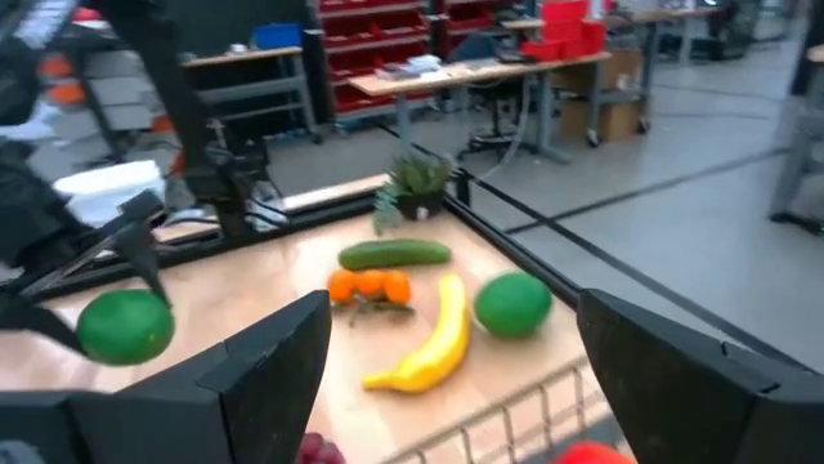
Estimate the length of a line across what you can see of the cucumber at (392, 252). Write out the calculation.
Physical size ≈ 16.3 cm
Edges: (338, 257), (450, 248)
Size in pixels = √((450 − 338)² + (257 − 248)²) = 112 px
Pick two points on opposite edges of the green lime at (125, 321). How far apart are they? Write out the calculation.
Physical size ≈ 6.1 cm
Edges: (125, 290), (125, 365)
Size in pixels = 365 − 290 = 75 px
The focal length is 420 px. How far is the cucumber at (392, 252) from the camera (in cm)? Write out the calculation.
Depth = focal length × physical size ÷ size in pixels = 420 × 16.3 ÷ 112 = 61.1 cm
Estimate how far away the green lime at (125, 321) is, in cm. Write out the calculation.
Depth = focal length × physical size ÷ size in pixels = 420 × 6.1 ÷ 75 = 34.2 cm
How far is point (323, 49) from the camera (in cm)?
402.2
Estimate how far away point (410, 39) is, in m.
4.316
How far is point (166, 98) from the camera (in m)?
0.579
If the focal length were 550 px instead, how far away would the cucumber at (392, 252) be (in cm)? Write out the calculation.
Depth = focal length × physical size ÷ size in pixels = 550 × 16.3 ÷ 112 = 80.0 cm
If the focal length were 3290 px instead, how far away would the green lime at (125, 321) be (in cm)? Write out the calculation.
Depth = focal length × physical size ÷ size in pixels = 3290 × 6.1 ÷ 75 = 267.6 cm
